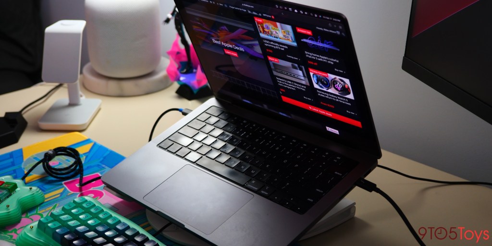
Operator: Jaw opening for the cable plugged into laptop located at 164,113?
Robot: 0.2 inches.
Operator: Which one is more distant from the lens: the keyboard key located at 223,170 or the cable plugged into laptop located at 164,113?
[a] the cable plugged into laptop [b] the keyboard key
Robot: a
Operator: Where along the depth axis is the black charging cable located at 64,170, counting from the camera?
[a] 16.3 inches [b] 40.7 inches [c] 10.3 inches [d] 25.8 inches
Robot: b
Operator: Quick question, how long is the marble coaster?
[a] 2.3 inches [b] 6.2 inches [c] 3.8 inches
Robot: b
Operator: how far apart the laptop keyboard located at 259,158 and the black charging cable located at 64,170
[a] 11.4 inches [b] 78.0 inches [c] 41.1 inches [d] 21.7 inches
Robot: a
